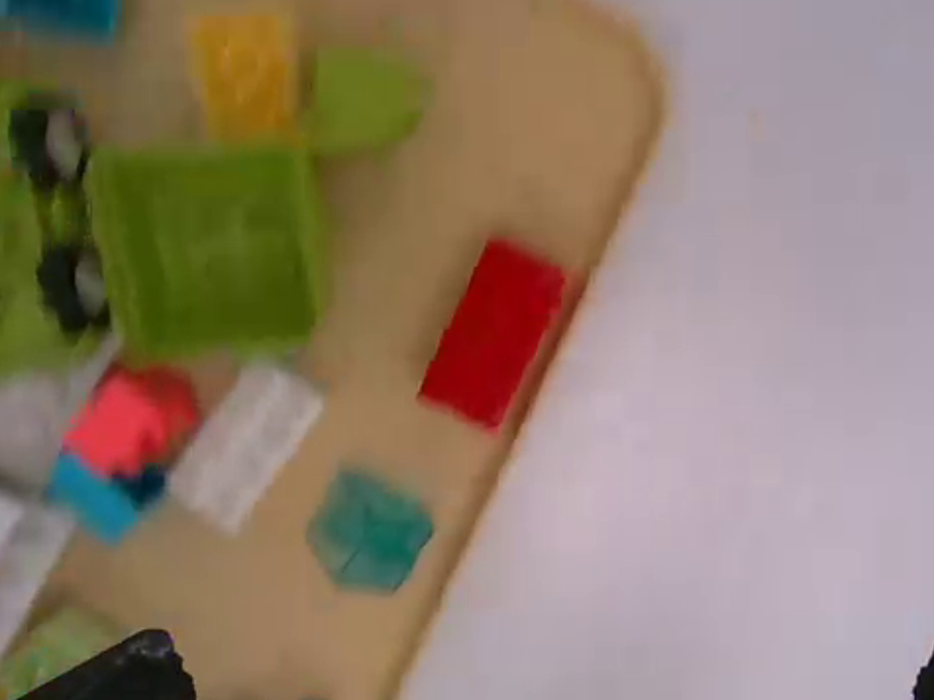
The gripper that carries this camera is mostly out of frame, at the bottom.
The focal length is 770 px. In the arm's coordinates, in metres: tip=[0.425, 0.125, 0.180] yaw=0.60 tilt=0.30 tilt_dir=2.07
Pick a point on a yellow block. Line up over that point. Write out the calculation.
Yellow block: at (244, 50)
Going straight down, the gripper lands at: (531, 407)
Offset right in the image ~ -0.093 m
Offset up in the image ~ 0.123 m
Image right, in the arm's axes = (cos(yaw), sin(yaw)) = (cos(0.60), sin(0.60)) = (0.825, 0.565)
Image up, in the arm's axes = (-sin(yaw), cos(yaw)) = (-0.565, 0.825)
Move = offset right * image right + offset up * image up = -0.093 * (0.825, 0.565) + 0.123 * (-0.565, 0.825) = (-0.146, 0.049) m
Goal = tip + move = (0.425, 0.125) + (-0.146, 0.049) = (0.279, 0.174) m
Distance to move = sqrt((-0.146)**2 + 0.049**2) = 0.154 m
Already lined up (within 0.02 m)? 0.154 >= 0.02, so no
